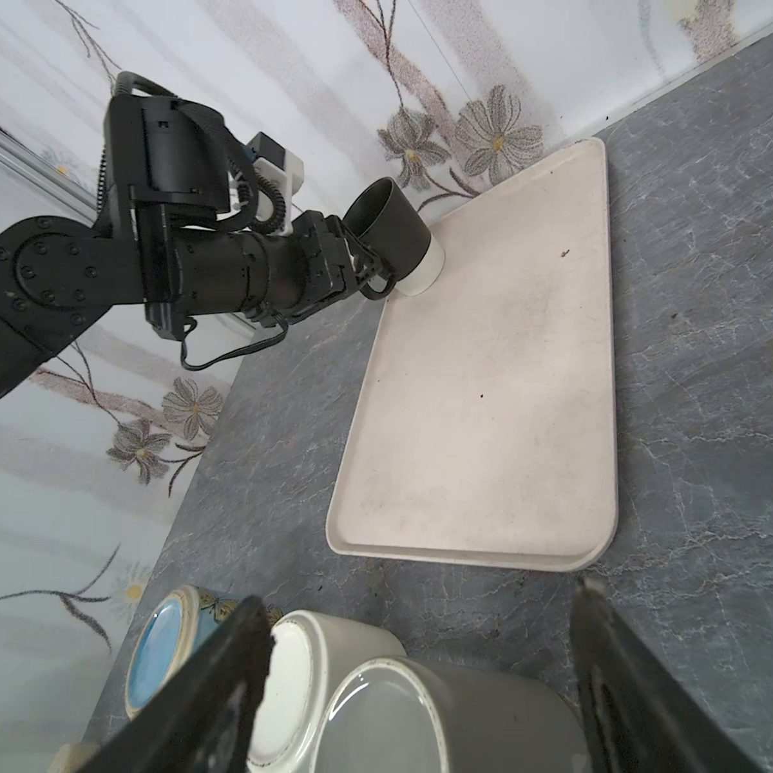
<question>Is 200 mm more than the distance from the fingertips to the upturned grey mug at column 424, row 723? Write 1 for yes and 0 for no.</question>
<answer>1</answer>
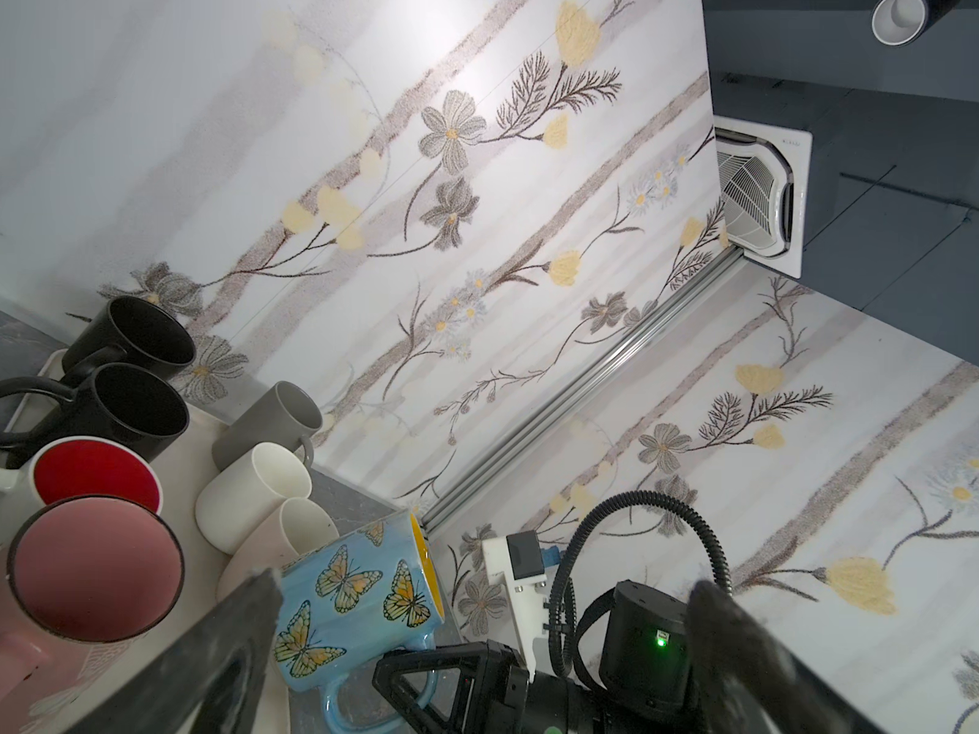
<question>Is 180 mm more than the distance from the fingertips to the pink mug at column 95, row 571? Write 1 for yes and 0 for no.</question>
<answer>0</answer>
